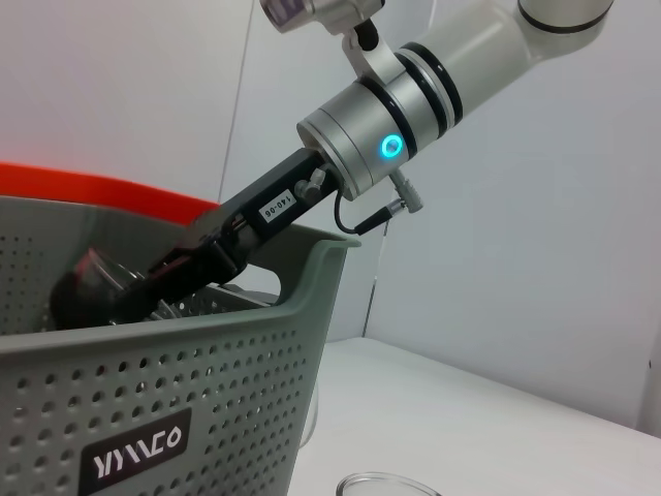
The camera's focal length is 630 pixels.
the depth at point (620, 144)? Use millimetres. -> ~818 mm.
the depth at point (606, 476)? Use millimetres. -> ~616 mm.
the depth at point (25, 299)? Use millimetres. -> ~480 mm.
the depth at point (510, 132)? Use millimetres. -> ~886 mm.
the depth at point (524, 477)? Use millimetres. -> ~578 mm.
